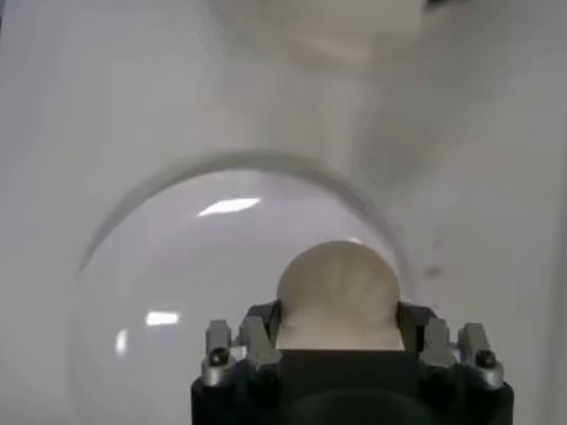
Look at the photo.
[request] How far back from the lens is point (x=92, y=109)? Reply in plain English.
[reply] The distance from the camera to point (x=92, y=109) is 40.9 centimetres.
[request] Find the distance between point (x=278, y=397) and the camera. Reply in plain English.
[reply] The picture puts point (x=278, y=397) at a depth of 13.7 centimetres.
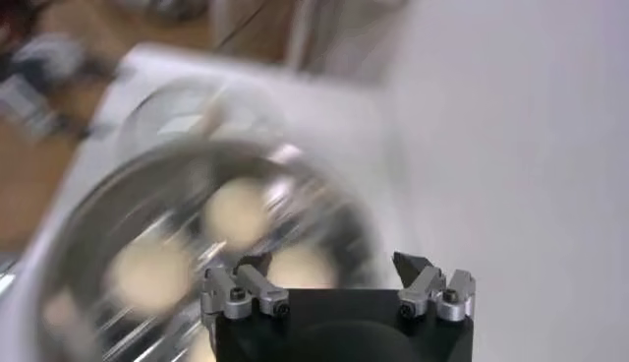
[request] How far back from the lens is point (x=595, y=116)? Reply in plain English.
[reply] The distance from the camera to point (x=595, y=116) is 32.8 centimetres.
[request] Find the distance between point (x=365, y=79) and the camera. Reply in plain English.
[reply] The picture puts point (x=365, y=79) at a depth of 91.0 centimetres.
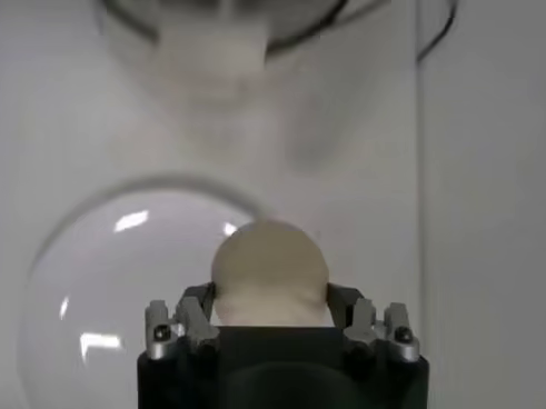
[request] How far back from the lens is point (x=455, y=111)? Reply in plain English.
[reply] The distance from the camera to point (x=455, y=111) is 47.8 centimetres.
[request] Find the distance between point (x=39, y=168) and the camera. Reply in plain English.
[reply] The picture puts point (x=39, y=168) at a depth of 41.1 centimetres.
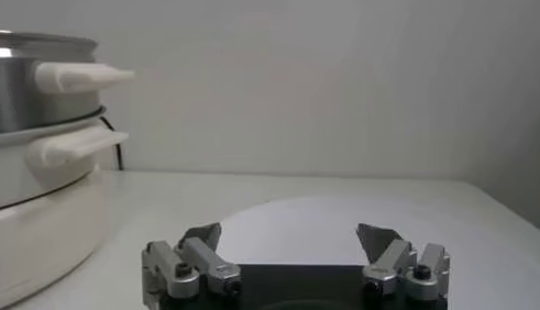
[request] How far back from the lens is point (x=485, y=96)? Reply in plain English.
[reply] The distance from the camera to point (x=485, y=96) is 61.9 centimetres.
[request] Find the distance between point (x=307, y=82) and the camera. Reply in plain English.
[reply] The picture puts point (x=307, y=82) at a depth of 62.2 centimetres.
